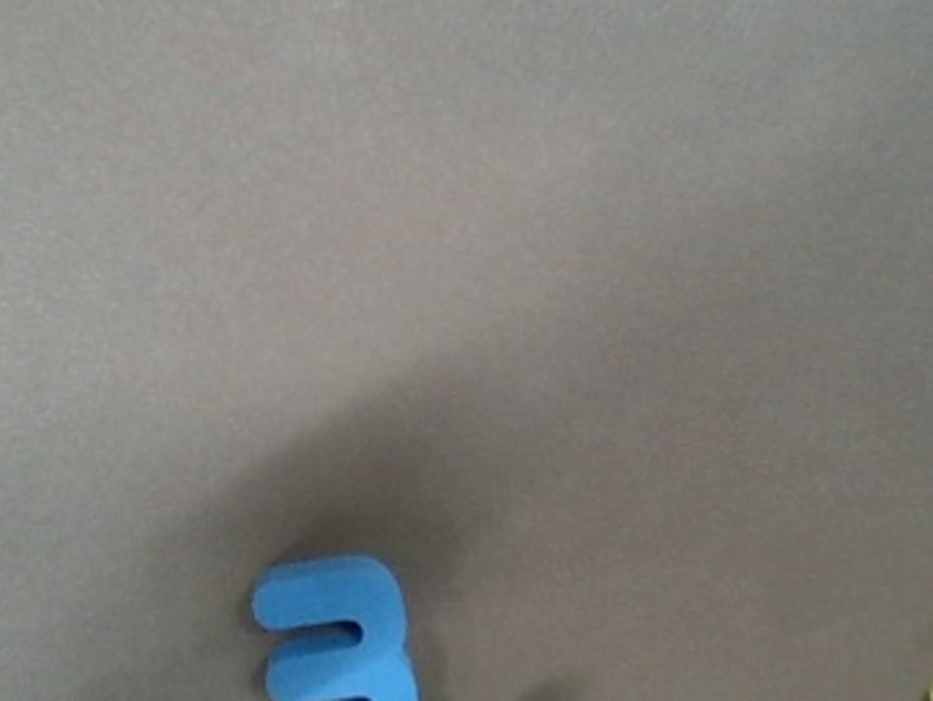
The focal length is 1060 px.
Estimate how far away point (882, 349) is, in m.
0.178
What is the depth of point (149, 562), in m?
0.175
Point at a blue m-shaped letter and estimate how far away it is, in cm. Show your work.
Position in the image: (343, 672)
Edges: (270, 677), (405, 656)
Span in the image = sqrt((405 - 270)**2 + (677 - 656)**2) = 137 px
Real span ~ 2.2 cm
Depth = focal length * real span / span in the image = 1060 * 2.2 / 137 = 17.0 cm
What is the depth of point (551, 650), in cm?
18.4
